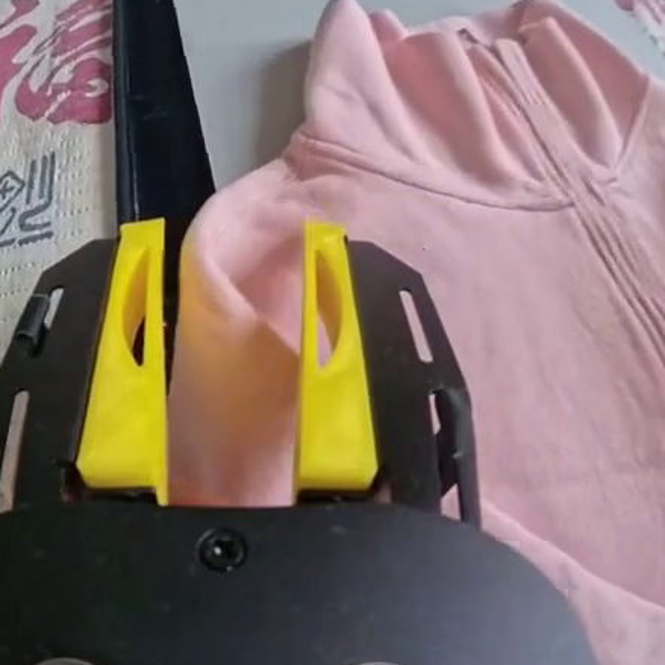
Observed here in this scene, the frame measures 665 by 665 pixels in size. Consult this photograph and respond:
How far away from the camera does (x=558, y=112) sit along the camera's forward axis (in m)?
0.250

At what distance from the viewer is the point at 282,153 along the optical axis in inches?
9.05

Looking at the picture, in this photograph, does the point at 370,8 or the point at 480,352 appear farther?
the point at 370,8

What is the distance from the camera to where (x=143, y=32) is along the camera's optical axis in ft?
0.826

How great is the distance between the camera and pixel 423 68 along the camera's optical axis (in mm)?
233

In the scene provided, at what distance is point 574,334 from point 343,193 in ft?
0.496

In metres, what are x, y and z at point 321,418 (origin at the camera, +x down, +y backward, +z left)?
(0.015, -0.077, 0.002)

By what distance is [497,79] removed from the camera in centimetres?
24.4

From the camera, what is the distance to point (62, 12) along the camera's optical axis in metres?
0.271

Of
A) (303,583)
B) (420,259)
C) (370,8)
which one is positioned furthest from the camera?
(370,8)

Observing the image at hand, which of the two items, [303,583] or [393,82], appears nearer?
[303,583]

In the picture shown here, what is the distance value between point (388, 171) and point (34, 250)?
0.687 feet

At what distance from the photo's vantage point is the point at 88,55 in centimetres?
25.3

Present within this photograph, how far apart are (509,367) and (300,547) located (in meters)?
0.184

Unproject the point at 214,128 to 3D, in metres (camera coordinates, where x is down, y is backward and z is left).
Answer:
(-0.123, -0.230, 0.070)

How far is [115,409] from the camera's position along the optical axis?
0.070 m

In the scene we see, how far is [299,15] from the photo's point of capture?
272 mm

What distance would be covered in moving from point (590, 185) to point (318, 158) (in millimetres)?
174

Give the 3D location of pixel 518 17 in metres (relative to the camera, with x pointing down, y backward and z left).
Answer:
(-0.235, -0.267, -0.167)

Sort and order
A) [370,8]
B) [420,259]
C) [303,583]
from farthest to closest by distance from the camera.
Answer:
[370,8], [420,259], [303,583]

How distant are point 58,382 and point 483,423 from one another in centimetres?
18.4

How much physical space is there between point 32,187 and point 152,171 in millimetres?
89

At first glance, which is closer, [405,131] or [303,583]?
[303,583]
